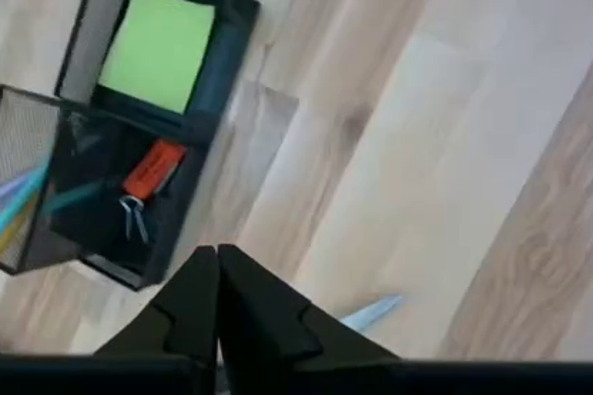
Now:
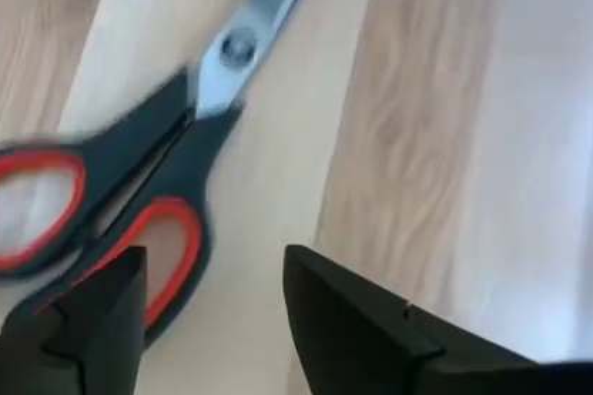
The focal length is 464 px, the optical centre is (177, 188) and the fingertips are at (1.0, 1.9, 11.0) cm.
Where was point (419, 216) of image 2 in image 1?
[544, 298]
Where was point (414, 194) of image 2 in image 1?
[544, 283]
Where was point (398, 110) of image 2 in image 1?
[545, 231]
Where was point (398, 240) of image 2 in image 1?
[524, 307]
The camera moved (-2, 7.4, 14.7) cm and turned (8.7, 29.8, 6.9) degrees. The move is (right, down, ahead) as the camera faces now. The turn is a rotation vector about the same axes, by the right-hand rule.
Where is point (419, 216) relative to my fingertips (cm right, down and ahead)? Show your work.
Match in image 1: (544, 298)
Lens distortion: small
With the camera's turn undone = (544, 298) rotated by (-8.7, -29.8, -6.9) degrees = (265, 319)
Shift in x = 265 - 419 = -154 px
Pixels from centre = 265 - 177 = 88 px
Depth = (focal length * move right - pixels from centre * move ahead) / shift = (464 * (-2) - 88 * 14.7) / (-154) = (-928 - 1293.6) / (-154) = -2221.6 / (-154) = 14.4 cm
Right of the camera = (x - centre x) * depth / focal length = (419 - 177) * 14.4 / 464 = 7.5 cm
Down from the camera = (y - centre y) * depth / focal length = (216 - 188) * 14.4 / 464 = 0.9 cm
From the fingertips = (right, down, depth) - fingertips = (7.5, 0.9, 14.4) - (1.0, 1.9, 11.0) = (6.5, -1.0, 3.4) cm
Would the fingertips close on that exact spot? no
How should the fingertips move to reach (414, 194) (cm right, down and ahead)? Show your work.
Match in image 1: (544, 283)
Lens distortion: small
With the camera's turn undone = (544, 283) rotated by (-8.7, -29.8, -6.9) degrees = (263, 307)
Shift in x = 263 - 414 = -151 px
Pixels from centre = 263 - 177 = 86 px
Depth = (focal length * move right - pixels from centre * move ahead) / shift = (464 * (-2) - 86 * 14.7) / (-151) = (-928 - 1264.2) / (-151) = -2192.2 / (-151) = 14.5 cm
Right of the camera = (x - centre x) * depth / focal length = (414 - 177) * 14.5 / 464 = 7.4 cm
Down from the camera = (y - centre y) * depth / focal length = (194 - 188) * 14.5 / 464 = 0.2 cm
From the fingertips = (right, down, depth) - fingertips = (7.4, 0.2, 14.5) - (1.0, 1.9, 11.0) = (6.4, -1.7, 3.5) cm
Would the fingertips close on that exact spot? no
